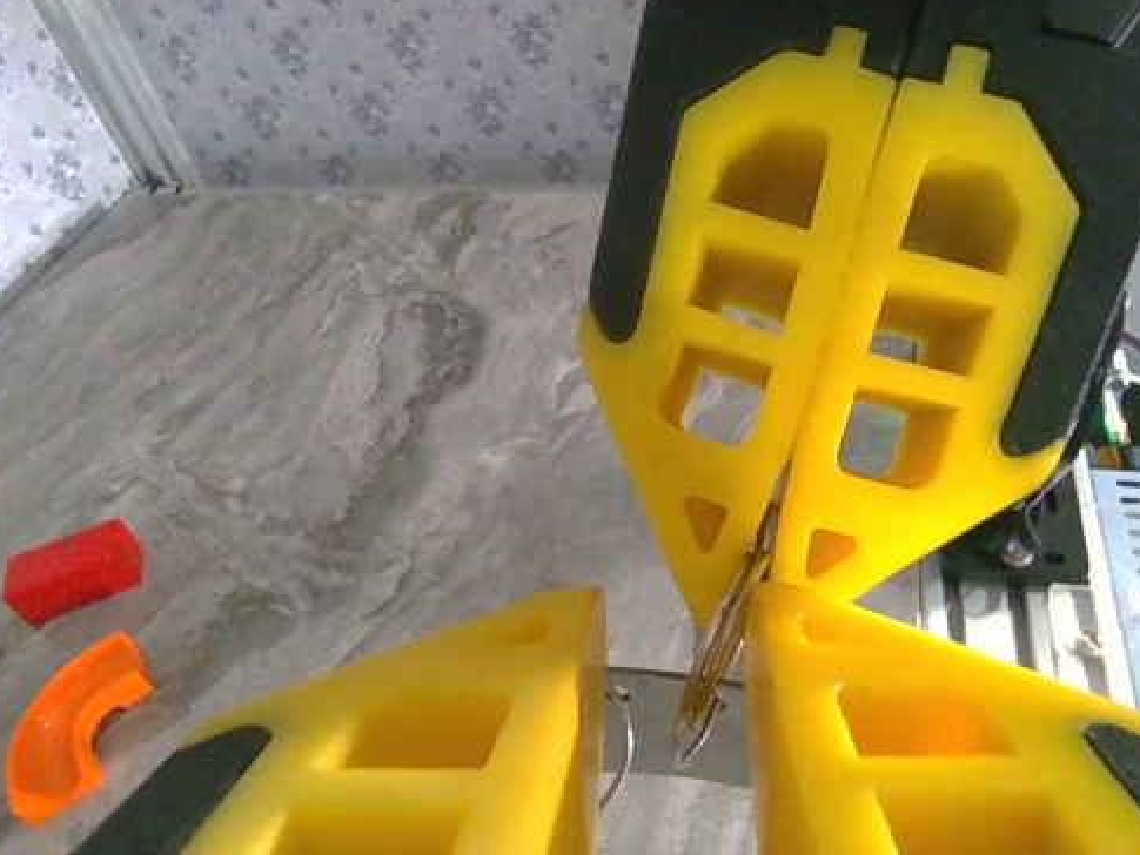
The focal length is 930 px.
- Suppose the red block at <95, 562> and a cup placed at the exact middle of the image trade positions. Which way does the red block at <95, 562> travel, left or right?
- Right
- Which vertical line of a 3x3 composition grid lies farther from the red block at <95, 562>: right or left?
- Right
